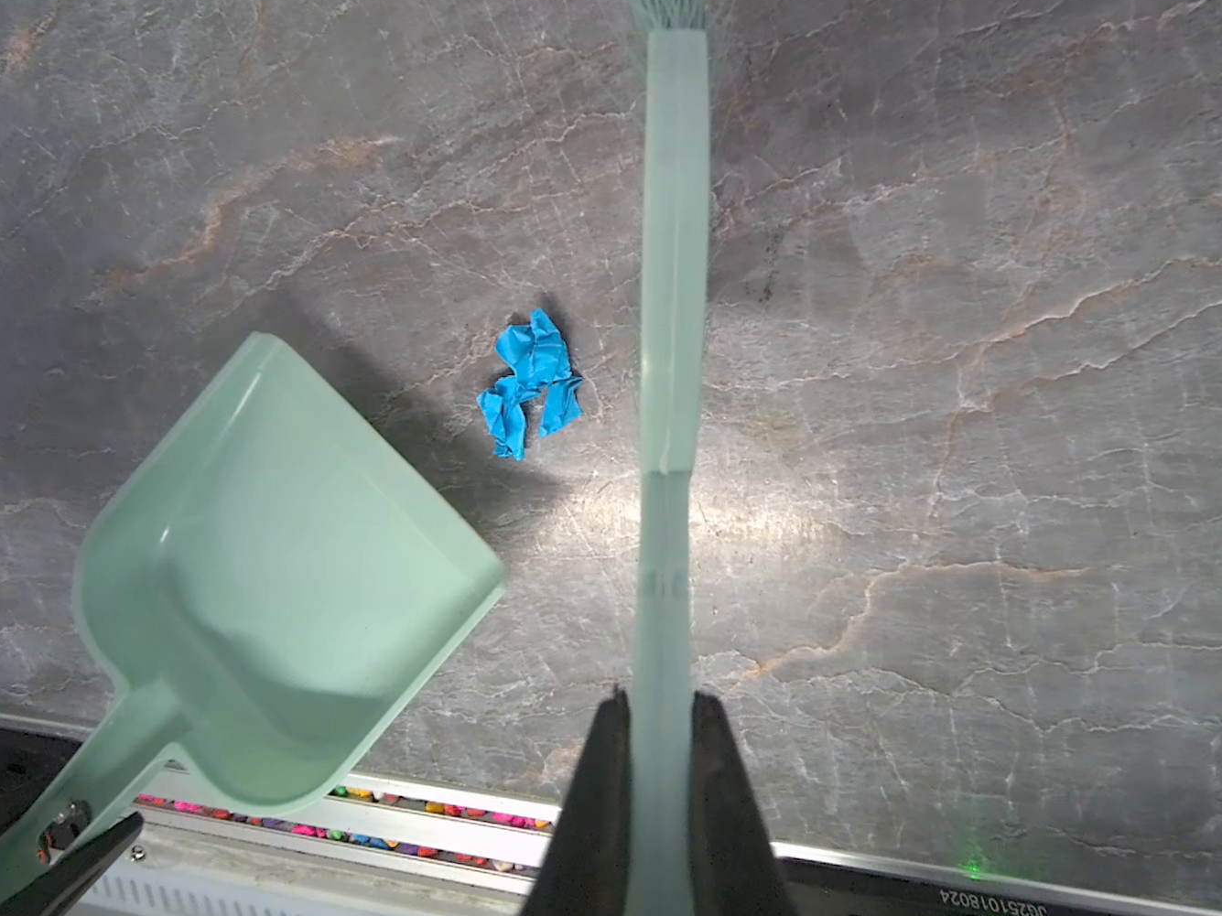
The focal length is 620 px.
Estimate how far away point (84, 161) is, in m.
0.283
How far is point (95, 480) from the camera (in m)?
0.324
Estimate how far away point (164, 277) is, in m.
0.288
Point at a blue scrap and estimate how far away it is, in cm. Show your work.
Location: (530, 344)
Edges: (483, 413), (568, 359)
Apparent size = √((568 − 483)² + (413 − 359)²) = 101 px
Actual size ≈ 4.4 cm
Depth = focal length × actual size ÷ apparent size = 620 × 4.4 ÷ 101 = 27.0 cm
